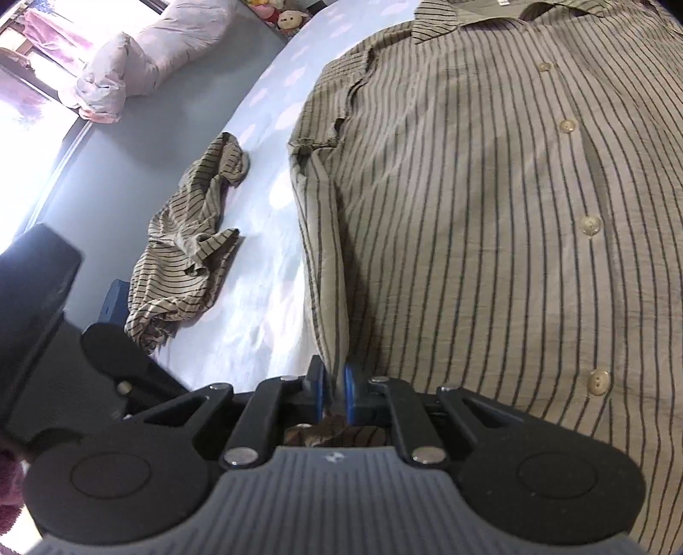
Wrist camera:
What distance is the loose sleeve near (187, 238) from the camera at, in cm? ~42.0 cm
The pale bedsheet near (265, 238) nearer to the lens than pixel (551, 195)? no
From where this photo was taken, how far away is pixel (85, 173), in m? ~0.973 m
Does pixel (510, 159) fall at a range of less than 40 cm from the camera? yes
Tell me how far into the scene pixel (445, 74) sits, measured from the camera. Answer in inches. ~10.3 in
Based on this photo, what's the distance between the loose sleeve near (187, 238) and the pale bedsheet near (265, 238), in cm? ~13.5 cm
